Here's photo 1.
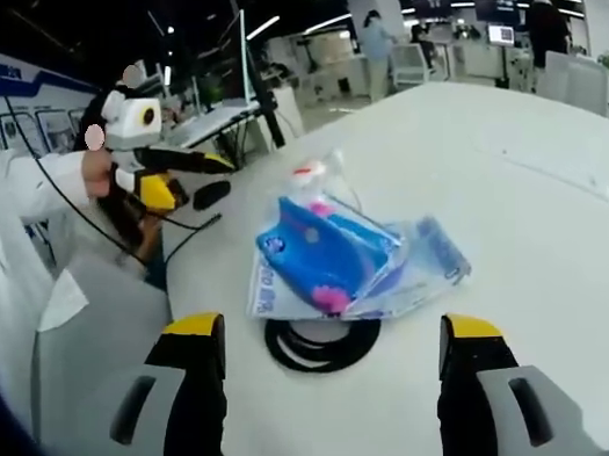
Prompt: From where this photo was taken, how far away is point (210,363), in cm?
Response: 7.8 centimetres

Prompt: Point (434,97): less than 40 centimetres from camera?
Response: no

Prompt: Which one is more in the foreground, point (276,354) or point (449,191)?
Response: point (276,354)

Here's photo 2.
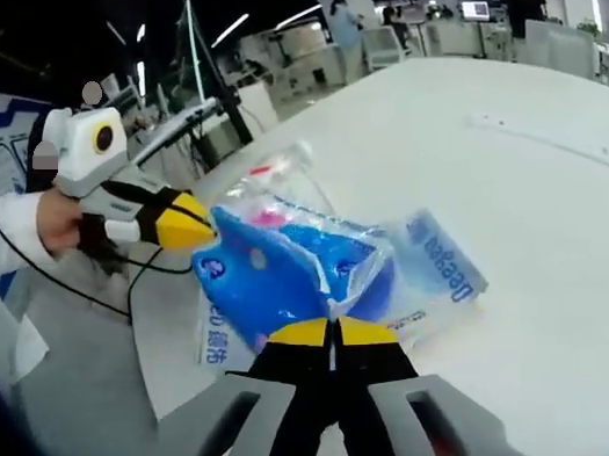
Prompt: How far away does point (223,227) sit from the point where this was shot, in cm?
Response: 18.3 centimetres

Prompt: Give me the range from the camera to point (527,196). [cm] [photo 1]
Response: 24.1 centimetres

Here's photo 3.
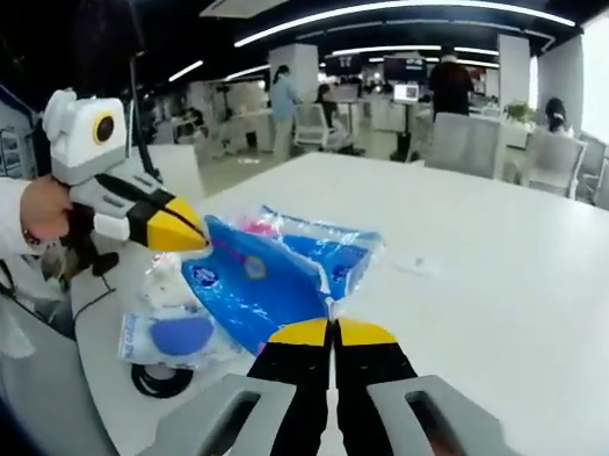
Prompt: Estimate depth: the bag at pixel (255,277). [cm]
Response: 17.4 centimetres

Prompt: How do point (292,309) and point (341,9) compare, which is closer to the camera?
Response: point (292,309)

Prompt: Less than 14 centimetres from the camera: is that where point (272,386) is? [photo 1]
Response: no

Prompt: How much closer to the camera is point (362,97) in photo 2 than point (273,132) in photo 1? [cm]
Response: 17.8 centimetres

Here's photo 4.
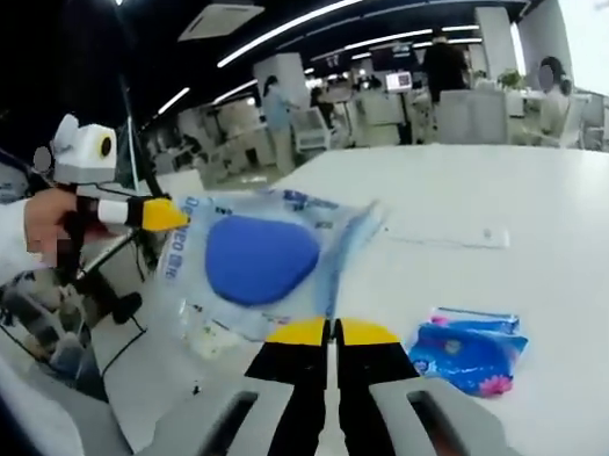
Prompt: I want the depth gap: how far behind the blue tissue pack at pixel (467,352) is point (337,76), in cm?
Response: 284.5 centimetres

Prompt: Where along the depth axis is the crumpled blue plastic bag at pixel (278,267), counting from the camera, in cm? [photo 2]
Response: 15.7 centimetres

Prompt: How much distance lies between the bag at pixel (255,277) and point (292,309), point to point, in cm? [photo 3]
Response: 4.0 centimetres

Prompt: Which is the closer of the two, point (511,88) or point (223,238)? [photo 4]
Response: point (223,238)

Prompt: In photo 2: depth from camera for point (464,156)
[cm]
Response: 25.7 centimetres

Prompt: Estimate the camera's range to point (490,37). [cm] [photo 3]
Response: 290.3 centimetres

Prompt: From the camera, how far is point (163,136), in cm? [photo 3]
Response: 403.3 centimetres

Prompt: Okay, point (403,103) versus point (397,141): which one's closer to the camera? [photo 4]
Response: point (403,103)

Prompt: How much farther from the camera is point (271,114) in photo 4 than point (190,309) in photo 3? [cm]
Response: 298.4 centimetres

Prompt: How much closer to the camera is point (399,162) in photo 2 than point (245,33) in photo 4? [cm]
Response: 316.2 centimetres

